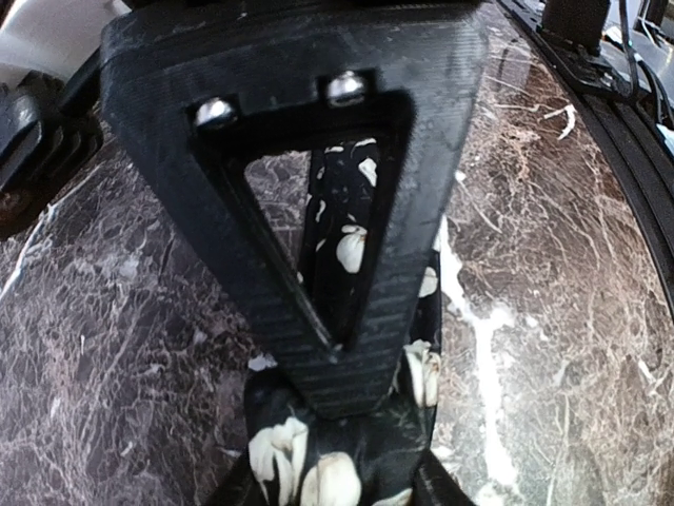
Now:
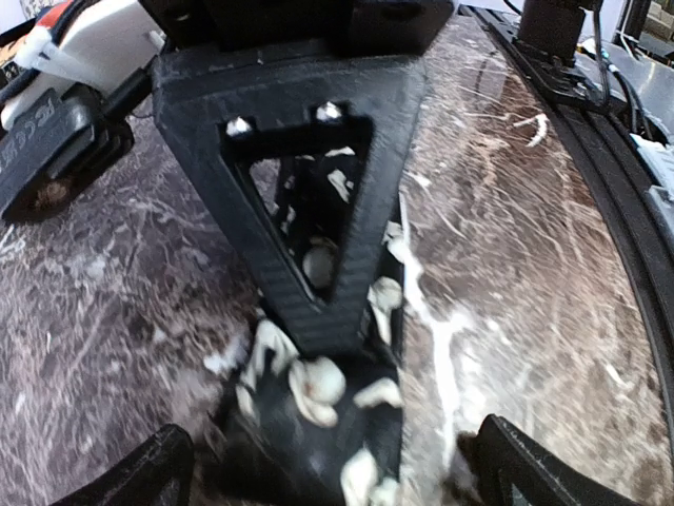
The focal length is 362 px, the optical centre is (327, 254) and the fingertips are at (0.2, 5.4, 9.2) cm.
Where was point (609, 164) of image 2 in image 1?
[637, 157]
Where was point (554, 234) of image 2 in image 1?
[588, 229]
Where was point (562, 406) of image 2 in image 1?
[597, 402]
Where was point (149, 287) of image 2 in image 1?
[186, 286]
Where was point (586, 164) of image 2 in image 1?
[615, 157]
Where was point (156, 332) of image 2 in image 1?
[196, 333]
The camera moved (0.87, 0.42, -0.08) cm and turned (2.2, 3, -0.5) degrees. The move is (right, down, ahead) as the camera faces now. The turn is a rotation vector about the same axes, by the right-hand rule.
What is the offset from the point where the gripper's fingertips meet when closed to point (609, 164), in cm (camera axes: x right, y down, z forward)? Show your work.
Same point in image 1: (637, 157)
Lens distortion: too large to triangulate
Depth: about 18.3 cm
Right of the camera: about 18.5 cm
Down from the camera: about -5.9 cm
Offset = (right, down, depth) - fingertips = (18.5, -5.9, 18.3) - (0.2, 5.4, 9.2) = (18.3, -11.3, 9.1) cm
Between the fingers? no
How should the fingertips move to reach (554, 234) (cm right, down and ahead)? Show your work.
Same point in image 1: (588, 229)
Lens distortion: too large to triangulate
Depth: about 14.7 cm
Right of the camera: about 10.6 cm
Down from the camera: about -0.9 cm
Offset = (right, down, depth) - fingertips = (10.6, -0.9, 14.7) - (0.2, 5.4, 9.2) = (10.4, -6.3, 5.5) cm
Between the fingers? no
